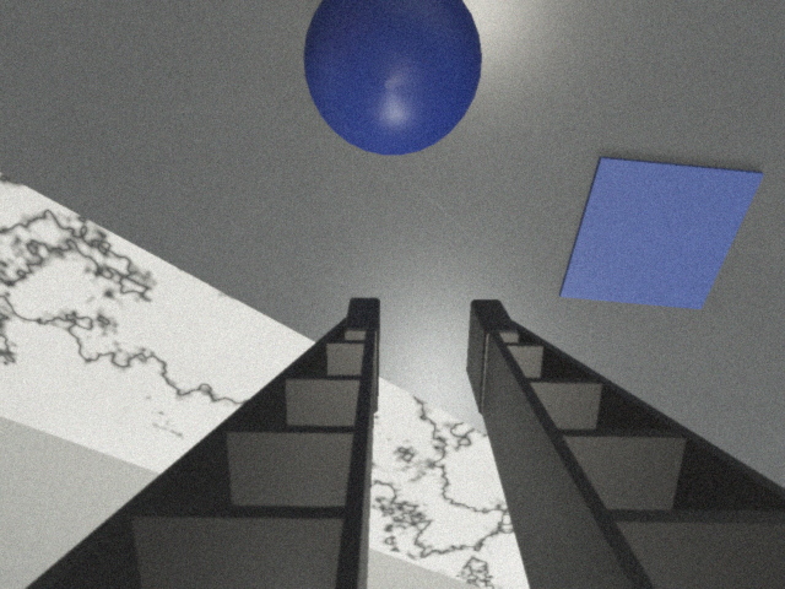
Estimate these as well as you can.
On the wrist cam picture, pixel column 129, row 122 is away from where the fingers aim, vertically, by 0.050 m up.
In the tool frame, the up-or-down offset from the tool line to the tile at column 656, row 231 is 0.006 m up.
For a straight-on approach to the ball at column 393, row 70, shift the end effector 0.007 m left and 0.064 m up.
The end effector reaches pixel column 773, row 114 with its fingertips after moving 0.136 m right, 0.052 m up and 0.090 m forward.
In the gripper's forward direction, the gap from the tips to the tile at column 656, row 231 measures 0.101 m.
